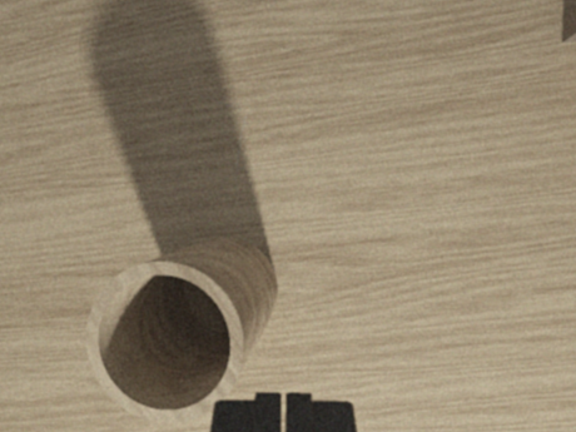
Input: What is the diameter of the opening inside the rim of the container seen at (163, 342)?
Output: Approximately 4.1cm
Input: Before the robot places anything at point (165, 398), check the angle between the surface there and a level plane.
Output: Approximately 90 degrees
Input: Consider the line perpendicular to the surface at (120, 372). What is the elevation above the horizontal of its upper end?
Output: Approximately 0 degrees
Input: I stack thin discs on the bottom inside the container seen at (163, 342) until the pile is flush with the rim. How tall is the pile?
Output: Approximately 8.3cm
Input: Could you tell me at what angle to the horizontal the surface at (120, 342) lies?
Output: Approximately 90 degrees
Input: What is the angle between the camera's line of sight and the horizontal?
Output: Approximately 83 degrees
